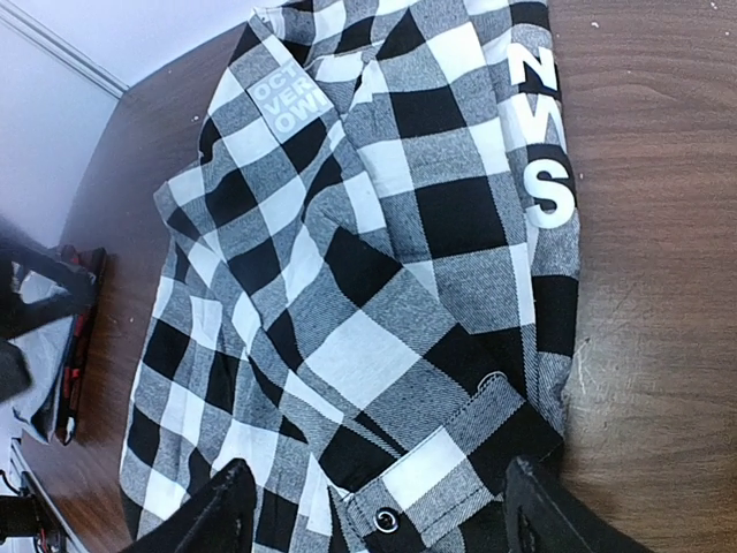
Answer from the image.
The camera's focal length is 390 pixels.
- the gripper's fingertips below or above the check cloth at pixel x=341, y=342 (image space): below
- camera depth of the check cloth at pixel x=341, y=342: 18 cm
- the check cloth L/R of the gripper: left
